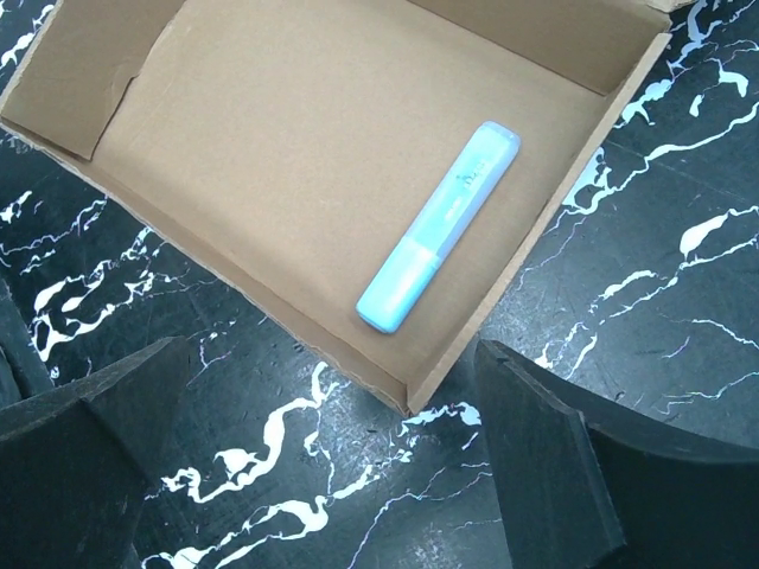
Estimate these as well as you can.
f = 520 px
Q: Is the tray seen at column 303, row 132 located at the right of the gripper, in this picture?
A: no
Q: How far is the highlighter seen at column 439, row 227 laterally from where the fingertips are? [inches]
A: 2.0 in to the right
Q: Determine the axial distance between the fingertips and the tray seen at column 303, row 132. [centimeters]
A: 17.2 cm
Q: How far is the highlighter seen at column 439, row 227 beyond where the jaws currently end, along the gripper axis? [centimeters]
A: 10.2 cm
